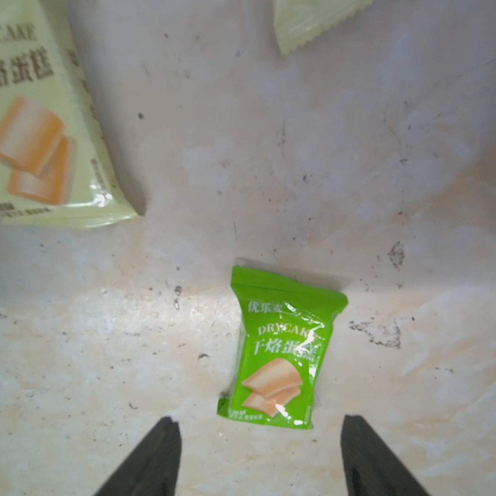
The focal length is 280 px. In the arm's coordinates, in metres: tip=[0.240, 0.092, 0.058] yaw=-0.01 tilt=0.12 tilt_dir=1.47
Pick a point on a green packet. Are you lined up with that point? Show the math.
Green packet: pixel (288, 311)
Going straight down, the gripper lands at: (273, 351)
Gap right in the image ≈ 0.006 m
Gap up in the image ≈ 0.018 m
Image right, in the arm's axes = (cos(yaw), sin(yaw)) = (cos(-0.01), sin(-0.01)) = (1.000, -0.010)
Image up, in the arm's axes = (-sin(yaw), cos(yaw)) = (0.010, 1.000)
Move = gap right · image right + gap up · image up = 0.006 · (1.000, -0.010) + 0.018 · (0.010, 1.000) = (0.006, 0.018) m
Target = tip + move = (0.240, 0.092) + (0.006, 0.018) = (0.246, 0.110) m
Distance to move = √(0.006² + 0.018²) = 0.019 m
Lined up (within 0.02 m)? 0.019 < 0.02, so yes
